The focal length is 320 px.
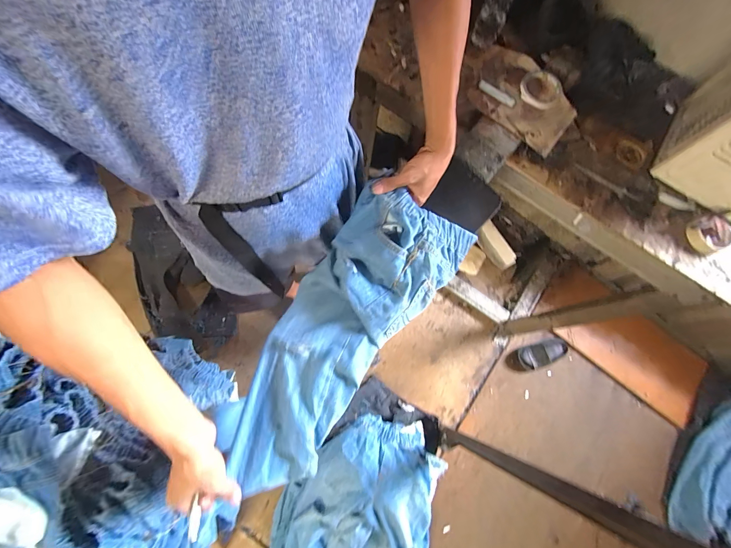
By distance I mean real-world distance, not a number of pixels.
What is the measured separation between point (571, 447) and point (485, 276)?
76.9 cm

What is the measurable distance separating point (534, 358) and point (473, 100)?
1.07 meters

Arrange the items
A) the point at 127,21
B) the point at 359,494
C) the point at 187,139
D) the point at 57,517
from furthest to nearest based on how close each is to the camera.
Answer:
the point at 359,494 > the point at 57,517 > the point at 187,139 > the point at 127,21

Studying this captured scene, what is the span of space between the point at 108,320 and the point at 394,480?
3.403 feet

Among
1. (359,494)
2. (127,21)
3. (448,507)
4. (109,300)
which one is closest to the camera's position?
(127,21)

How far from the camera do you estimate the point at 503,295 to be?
1426 mm

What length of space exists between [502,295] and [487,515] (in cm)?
89.4

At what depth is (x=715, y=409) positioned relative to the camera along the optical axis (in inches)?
49.95

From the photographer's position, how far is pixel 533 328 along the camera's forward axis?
3.785 feet

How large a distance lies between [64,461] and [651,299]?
136.5cm

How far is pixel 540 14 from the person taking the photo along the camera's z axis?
762mm

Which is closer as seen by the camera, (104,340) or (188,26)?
(188,26)

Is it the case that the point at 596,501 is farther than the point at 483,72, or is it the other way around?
the point at 483,72

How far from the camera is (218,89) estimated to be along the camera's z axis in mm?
247

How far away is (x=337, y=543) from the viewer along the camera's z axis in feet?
3.62

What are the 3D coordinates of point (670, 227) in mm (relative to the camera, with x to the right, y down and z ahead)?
(631, -95, 655)

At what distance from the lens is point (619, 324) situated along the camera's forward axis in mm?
1351

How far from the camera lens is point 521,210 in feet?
4.71

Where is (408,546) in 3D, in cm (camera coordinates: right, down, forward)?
(14.4, 91.9, 106.8)

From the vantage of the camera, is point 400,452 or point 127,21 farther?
point 400,452

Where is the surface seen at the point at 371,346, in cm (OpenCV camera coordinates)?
(1.0, 12.0, 52.0)

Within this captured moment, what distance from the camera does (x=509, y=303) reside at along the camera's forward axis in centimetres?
140.4

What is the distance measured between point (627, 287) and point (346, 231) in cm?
141.9
